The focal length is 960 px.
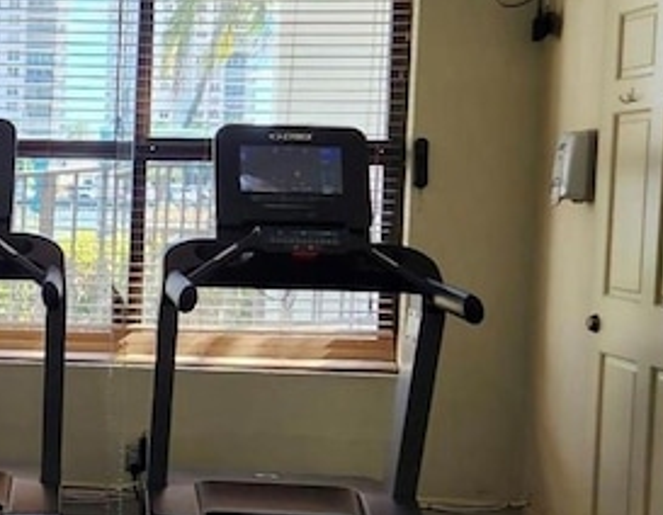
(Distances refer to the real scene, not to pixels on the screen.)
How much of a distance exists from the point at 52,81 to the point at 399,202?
1557 millimetres

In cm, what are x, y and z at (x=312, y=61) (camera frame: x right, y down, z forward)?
(-9, -83, 405)

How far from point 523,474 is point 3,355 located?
7.25ft

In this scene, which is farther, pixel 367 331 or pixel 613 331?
pixel 367 331

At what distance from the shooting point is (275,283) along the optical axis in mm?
3421

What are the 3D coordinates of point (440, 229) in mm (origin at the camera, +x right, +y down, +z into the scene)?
(435, -120, 4102)

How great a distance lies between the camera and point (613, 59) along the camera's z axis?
11.7 feet

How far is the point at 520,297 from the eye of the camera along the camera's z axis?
13.7 feet

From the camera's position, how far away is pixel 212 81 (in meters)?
3.97

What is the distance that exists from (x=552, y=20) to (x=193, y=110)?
1.47 meters

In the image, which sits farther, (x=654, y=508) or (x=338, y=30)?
(x=338, y=30)

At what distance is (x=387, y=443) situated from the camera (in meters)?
4.13

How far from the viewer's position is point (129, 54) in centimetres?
393

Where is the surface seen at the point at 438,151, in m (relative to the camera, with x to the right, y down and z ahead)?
(0.43, -0.44, 4.07)

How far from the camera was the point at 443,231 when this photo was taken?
4107 millimetres

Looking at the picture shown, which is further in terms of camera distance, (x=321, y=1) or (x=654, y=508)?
(x=321, y=1)

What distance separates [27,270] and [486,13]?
2.14 meters

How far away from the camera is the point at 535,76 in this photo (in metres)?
4.09

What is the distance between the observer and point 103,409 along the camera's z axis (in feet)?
12.9

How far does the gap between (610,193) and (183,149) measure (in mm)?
1646

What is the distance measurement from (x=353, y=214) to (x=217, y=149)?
0.53m
